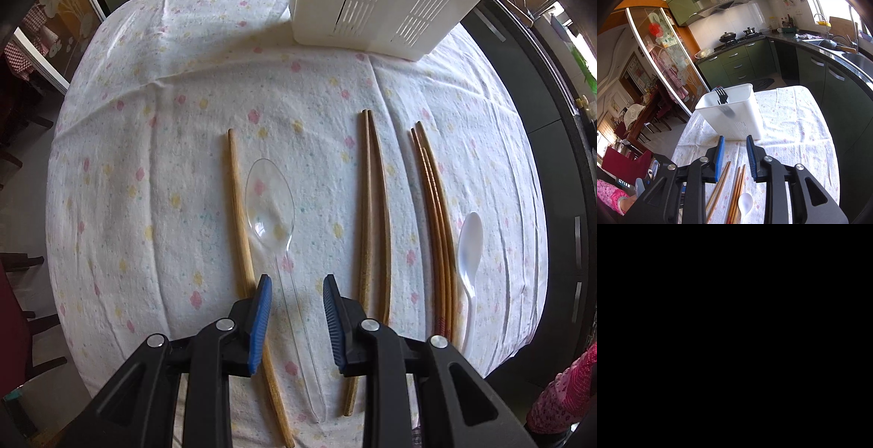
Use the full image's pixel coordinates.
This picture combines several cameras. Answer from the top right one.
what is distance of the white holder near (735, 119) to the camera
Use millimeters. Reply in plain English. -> From where the picture was taken, the white holder near (735, 119) is about 247 mm away.
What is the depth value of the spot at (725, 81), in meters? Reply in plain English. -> The distance between the lens and the spot at (725, 81) is 1.925 m.
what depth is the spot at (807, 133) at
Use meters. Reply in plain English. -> Seen from the camera, the spot at (807, 133) lies at a depth of 0.248 m.
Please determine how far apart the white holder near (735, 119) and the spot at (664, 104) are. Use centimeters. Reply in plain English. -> Between the white holder near (735, 119) and the spot at (664, 104), the distance is 208.2 cm.
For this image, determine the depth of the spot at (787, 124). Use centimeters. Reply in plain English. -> From the viewpoint of this photo, the spot at (787, 124) is 29.8 cm away.
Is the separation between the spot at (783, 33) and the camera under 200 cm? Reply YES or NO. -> YES
